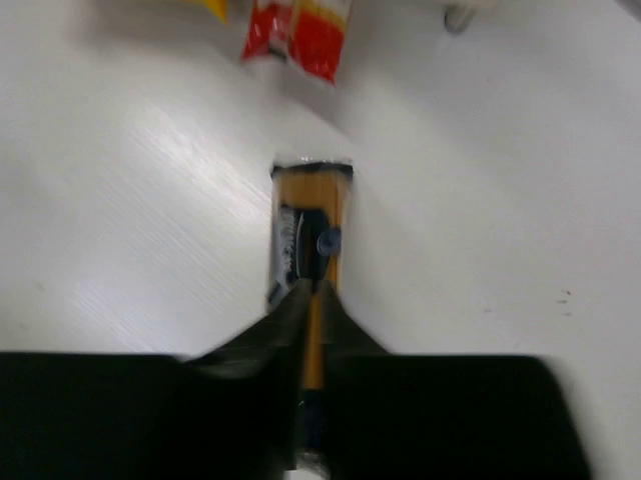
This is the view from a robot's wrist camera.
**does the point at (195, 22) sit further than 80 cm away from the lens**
Nope

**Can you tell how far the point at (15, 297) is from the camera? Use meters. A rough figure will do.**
0.37 m

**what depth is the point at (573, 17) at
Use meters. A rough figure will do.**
0.43 m

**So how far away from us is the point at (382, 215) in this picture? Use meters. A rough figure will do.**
0.40 m

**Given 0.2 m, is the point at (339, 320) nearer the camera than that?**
Yep

